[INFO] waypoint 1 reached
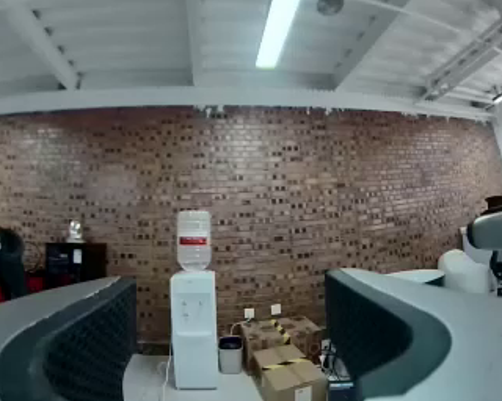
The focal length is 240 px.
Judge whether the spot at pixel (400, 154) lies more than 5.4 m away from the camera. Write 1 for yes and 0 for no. 0
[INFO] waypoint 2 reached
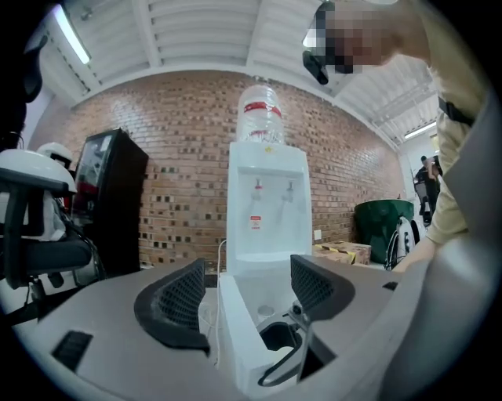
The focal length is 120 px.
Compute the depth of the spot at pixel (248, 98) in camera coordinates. Around 0.50 m
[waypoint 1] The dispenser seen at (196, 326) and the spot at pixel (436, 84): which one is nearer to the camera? The dispenser seen at (196, 326)
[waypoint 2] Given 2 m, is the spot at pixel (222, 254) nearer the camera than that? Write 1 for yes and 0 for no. 1
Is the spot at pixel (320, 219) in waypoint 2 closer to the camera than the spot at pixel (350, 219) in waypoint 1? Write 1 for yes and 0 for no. 1
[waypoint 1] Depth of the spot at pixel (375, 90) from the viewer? Around 2.78 m
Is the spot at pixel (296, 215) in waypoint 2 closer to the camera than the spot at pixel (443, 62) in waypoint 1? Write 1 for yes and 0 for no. 1
